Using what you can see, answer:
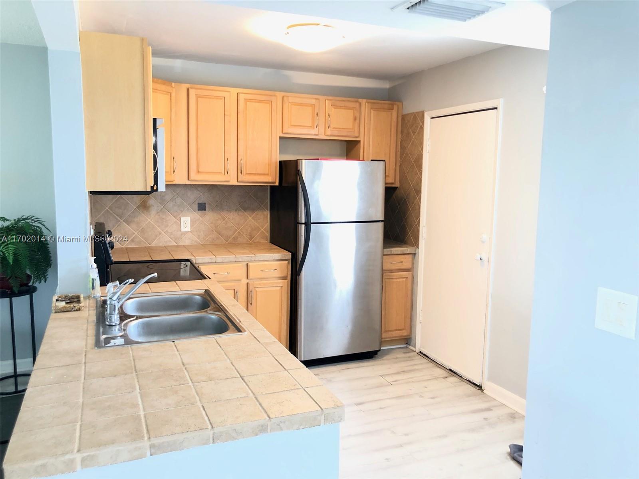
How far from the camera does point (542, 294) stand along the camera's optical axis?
1747mm

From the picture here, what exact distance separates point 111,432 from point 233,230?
3280mm

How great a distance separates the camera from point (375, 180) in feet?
13.1

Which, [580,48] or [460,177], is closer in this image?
[580,48]

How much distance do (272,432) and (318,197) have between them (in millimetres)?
2647

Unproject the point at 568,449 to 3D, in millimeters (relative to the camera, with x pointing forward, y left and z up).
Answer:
(1650, -830, -699)

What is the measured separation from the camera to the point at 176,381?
146 centimetres

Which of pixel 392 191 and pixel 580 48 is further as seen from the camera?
pixel 392 191

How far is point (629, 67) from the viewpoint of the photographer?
1.43 metres

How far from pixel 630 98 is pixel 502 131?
2011mm

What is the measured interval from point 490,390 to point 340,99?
262 cm

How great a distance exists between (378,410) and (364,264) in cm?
121

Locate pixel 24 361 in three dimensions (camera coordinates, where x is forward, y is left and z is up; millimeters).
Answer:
(3814, 2268, -940)

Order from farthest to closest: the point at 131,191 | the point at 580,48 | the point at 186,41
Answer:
1. the point at 186,41
2. the point at 131,191
3. the point at 580,48

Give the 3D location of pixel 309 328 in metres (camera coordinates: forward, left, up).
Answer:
(3.91, 0.08, -0.70)

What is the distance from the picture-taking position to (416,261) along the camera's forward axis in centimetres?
434

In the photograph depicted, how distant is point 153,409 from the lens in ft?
4.21

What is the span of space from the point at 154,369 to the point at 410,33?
256cm

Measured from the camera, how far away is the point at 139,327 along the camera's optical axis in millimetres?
2055

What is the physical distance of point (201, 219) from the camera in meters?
4.30

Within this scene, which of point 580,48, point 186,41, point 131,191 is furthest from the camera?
point 186,41

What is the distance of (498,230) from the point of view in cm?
343

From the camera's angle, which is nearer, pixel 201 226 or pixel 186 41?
pixel 186 41
